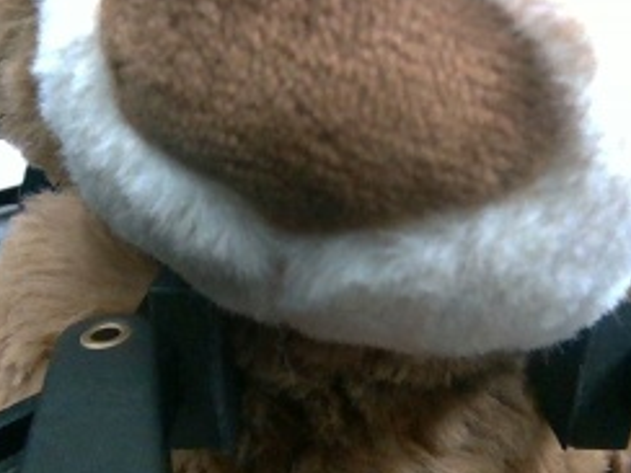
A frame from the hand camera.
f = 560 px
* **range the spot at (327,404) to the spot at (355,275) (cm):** 3.2
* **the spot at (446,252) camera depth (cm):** 6.0
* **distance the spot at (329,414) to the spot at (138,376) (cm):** 3.2
